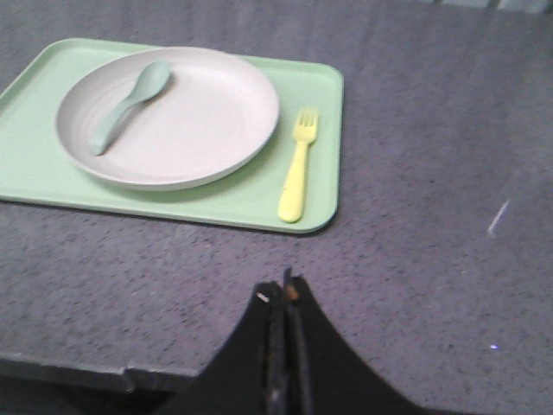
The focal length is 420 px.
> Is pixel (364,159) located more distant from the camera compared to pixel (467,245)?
Yep.
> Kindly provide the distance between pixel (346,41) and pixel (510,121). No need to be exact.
24 centimeters.
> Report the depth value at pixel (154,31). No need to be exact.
60 centimeters.
